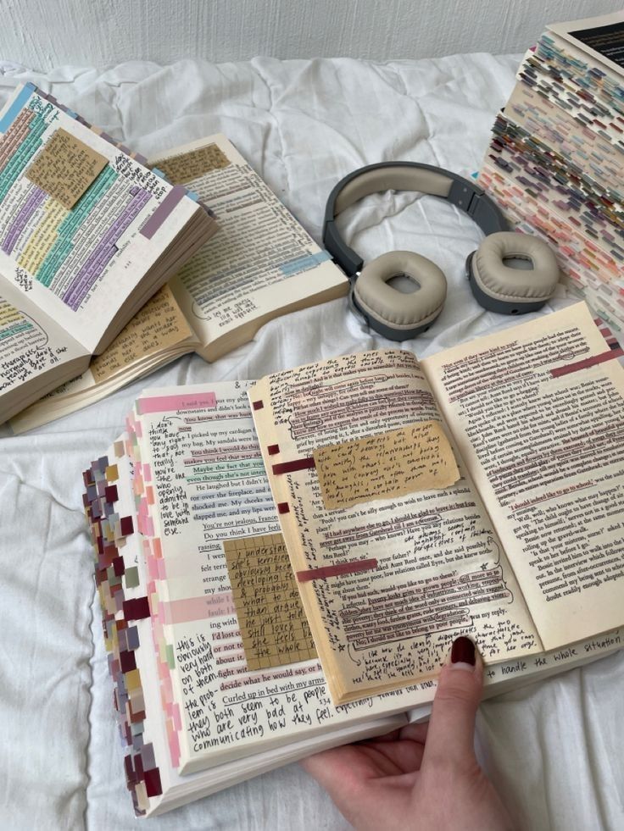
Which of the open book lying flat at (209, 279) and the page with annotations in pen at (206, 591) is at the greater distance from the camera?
the open book lying flat
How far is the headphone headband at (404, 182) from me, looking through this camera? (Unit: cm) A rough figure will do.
approx. 74 cm
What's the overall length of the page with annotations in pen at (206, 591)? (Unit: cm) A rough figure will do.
approx. 19 cm
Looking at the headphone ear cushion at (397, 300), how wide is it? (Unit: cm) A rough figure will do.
approx. 6 cm
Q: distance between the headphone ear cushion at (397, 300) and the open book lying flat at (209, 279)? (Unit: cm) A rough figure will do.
approx. 13 cm
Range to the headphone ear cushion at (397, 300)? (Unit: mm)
approx. 633 mm
